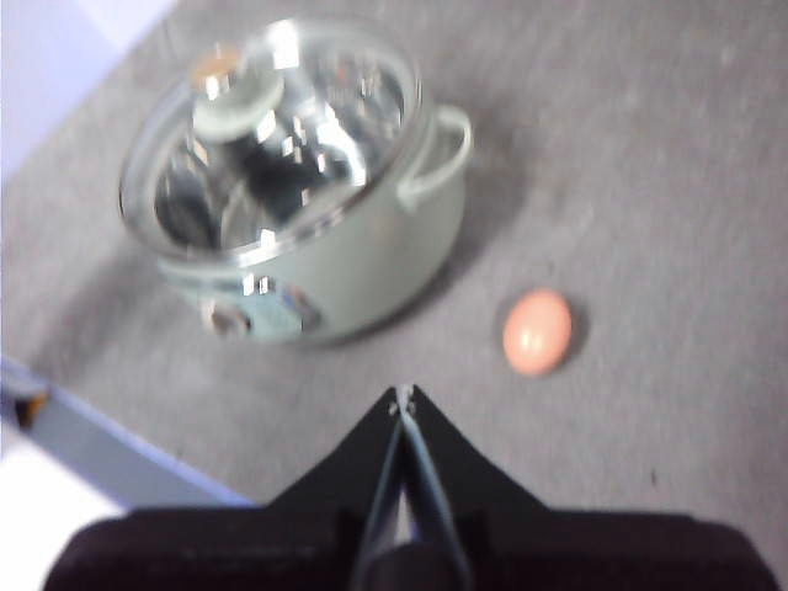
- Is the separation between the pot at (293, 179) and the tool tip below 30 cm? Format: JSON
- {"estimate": false}
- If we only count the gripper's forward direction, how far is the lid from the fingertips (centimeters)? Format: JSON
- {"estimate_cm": 40.8}
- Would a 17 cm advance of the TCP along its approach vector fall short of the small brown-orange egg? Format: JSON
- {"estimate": true}
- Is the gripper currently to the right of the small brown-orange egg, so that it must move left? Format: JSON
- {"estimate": false}
